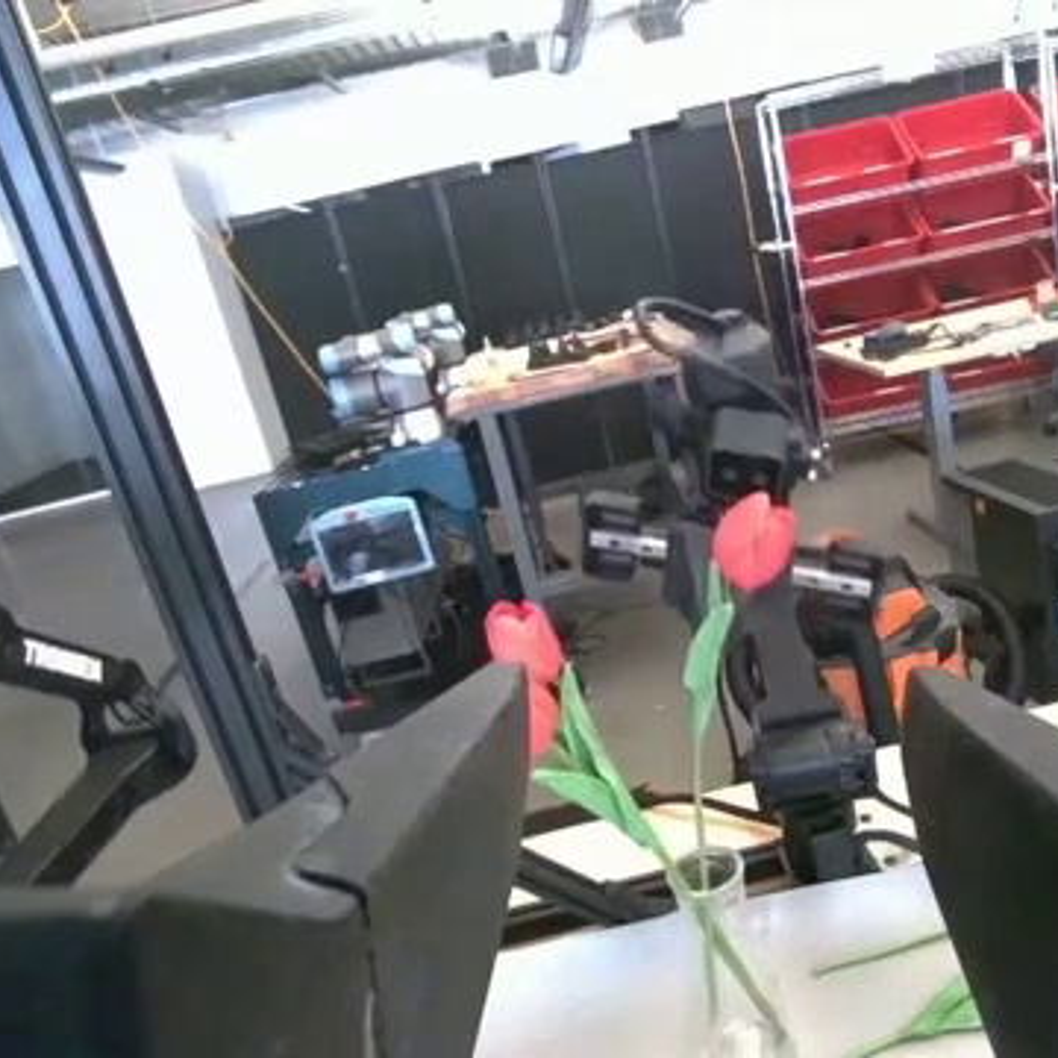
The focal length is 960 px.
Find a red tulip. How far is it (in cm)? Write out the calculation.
Location: (756, 530)
Opposite edges: (723, 573), (788, 509)
Apparent size = √((788 − 723)² + (573 − 509)²) = 91 px
Real size ≈ 4.7 cm
Depth = focal length × real size ÷ apparent size = 960 × 4.7 ÷ 91 = 49.6 cm
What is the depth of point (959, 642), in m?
1.995
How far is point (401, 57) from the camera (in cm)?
435.1
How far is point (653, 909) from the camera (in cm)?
68.0
